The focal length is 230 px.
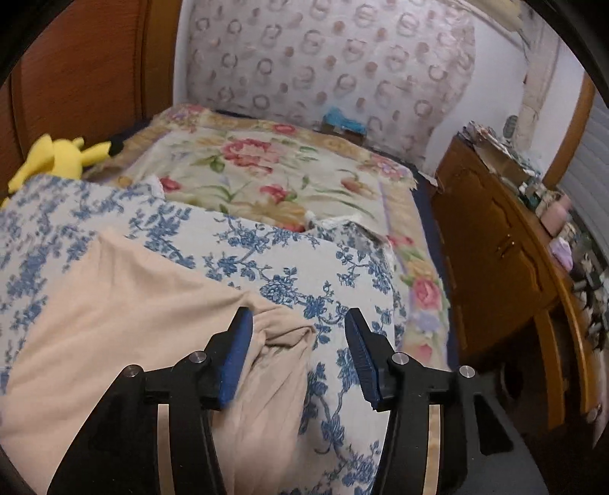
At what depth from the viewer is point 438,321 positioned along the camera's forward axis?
53.6cm

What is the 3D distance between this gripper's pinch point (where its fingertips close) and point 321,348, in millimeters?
59

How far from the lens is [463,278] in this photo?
1.090 metres

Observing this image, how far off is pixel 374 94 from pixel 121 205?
180.3cm

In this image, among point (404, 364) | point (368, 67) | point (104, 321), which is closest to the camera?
point (404, 364)

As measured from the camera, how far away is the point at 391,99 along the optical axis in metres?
1.378

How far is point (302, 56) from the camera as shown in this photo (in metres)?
1.294

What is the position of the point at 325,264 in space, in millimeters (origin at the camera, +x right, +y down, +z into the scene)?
(26, 12, 224)

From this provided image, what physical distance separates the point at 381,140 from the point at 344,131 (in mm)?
350

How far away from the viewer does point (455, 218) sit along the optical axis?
51.96 inches

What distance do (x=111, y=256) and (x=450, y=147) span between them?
2.136m

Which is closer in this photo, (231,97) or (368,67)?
(368,67)

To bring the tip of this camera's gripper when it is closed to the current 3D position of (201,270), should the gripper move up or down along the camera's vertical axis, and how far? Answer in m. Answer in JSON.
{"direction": "up", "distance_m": 0.021}

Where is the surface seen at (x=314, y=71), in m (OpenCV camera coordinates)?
(0.120, -1.355, 1.370)

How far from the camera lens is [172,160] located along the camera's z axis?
75.7 centimetres

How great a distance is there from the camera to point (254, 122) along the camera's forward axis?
43.14 inches

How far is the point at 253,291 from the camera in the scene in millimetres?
191

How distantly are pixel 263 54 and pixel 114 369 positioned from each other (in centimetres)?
200.5

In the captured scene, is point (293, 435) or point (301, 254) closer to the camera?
point (293, 435)

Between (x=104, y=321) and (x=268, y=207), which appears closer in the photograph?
(x=104, y=321)

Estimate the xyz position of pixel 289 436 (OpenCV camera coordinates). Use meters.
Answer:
(-0.005, 0.105, 0.103)

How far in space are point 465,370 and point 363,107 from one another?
188.0 cm

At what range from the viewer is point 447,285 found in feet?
2.138

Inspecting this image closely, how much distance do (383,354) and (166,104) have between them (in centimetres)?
237.5

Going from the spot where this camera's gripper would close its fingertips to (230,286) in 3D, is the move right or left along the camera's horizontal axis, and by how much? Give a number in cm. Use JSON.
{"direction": "left", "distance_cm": 5.8}

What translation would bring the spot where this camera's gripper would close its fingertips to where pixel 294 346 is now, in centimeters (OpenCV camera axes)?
(-0.4, 2.3, 1.2)

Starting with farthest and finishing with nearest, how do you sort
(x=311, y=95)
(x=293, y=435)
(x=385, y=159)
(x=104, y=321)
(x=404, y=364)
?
(x=311, y=95)
(x=385, y=159)
(x=104, y=321)
(x=293, y=435)
(x=404, y=364)
